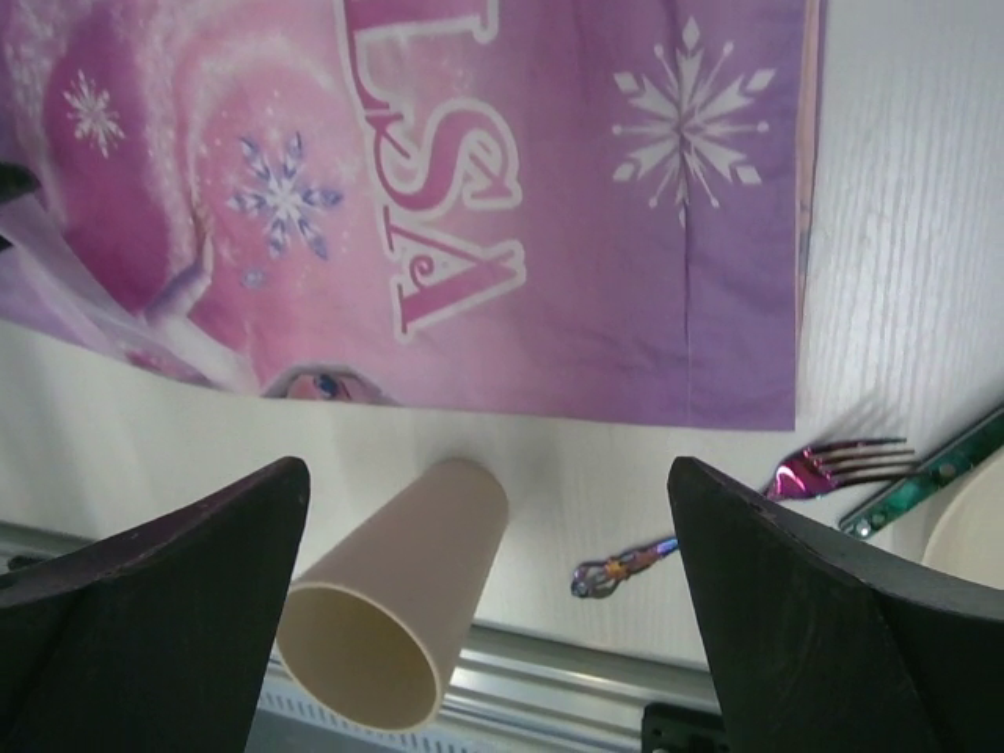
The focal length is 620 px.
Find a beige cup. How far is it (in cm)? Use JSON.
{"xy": [416, 556], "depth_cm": 28.2}
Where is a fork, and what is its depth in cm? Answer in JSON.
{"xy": [821, 469], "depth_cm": 29.0}
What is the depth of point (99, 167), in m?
0.36
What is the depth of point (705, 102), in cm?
24.4
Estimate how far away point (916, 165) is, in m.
0.23
